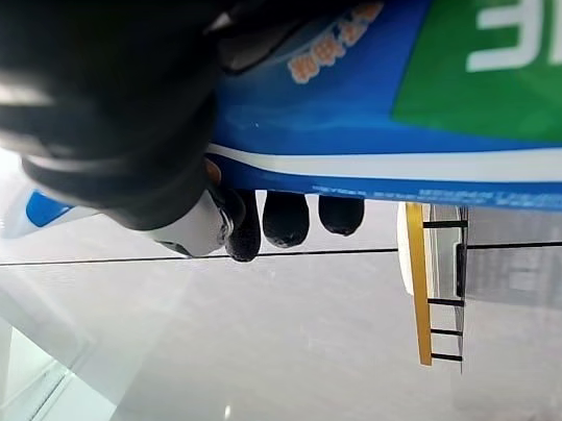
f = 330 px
Prompt: For this image, determine the depth of the spot at (171, 137).
Response: approximately 0.077 m

Prompt: distance from camera to the spot at (220, 333)?
Response: approximately 0.828 m

Prompt: How much extra distance from the camera does the spot at (528, 281) have compared with the spot at (482, 91)?
Response: approximately 0.434 m

Prompt: Depth reading at the spot at (349, 156)?
Response: approximately 0.080 m

